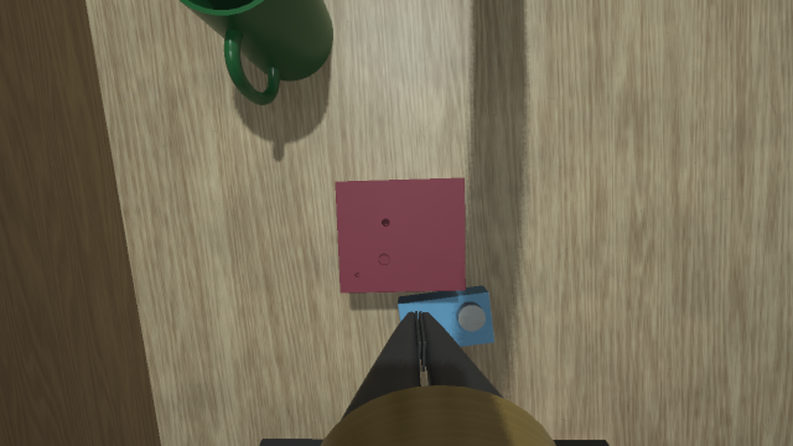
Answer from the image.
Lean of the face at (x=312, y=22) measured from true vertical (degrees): 0°
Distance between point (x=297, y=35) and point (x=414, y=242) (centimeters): 18 centimetres
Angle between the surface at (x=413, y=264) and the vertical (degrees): 90°
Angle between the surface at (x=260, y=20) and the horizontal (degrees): 90°
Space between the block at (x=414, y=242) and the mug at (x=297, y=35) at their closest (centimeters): 8 centimetres
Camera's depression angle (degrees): 84°
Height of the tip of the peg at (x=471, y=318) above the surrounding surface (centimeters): 1 centimetre
